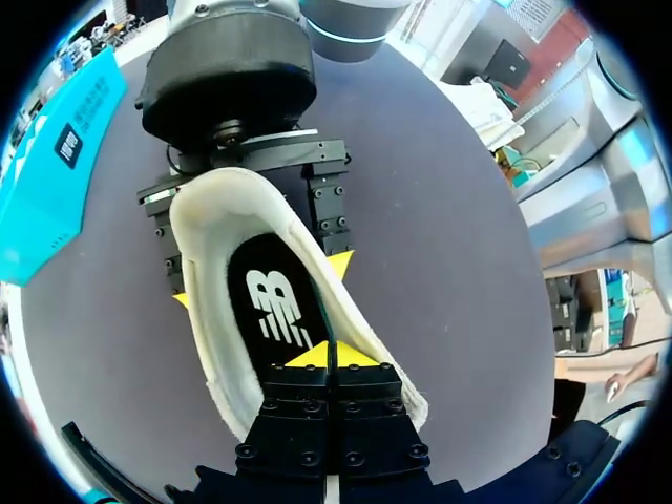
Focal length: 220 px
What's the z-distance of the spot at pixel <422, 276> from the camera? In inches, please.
approx. 8.1 in
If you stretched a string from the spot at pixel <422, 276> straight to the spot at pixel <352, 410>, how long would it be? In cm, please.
approx. 16.5 cm
